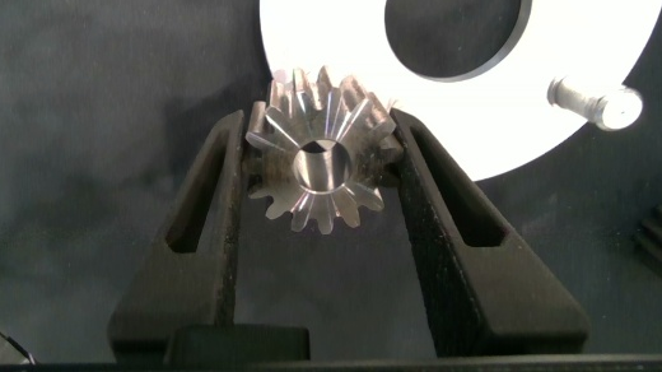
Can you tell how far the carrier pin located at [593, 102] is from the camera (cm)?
~13.3 cm
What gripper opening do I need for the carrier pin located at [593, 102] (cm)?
~1.2 cm
